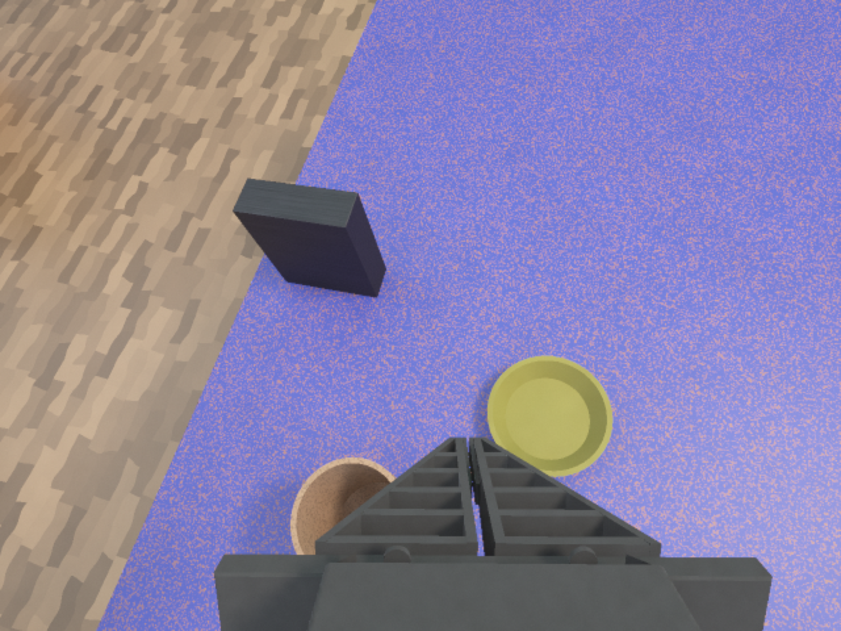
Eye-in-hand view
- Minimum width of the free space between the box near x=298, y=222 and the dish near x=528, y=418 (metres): 0.158
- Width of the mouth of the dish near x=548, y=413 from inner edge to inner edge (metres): 0.100
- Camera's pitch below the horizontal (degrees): 65
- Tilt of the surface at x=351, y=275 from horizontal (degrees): 90
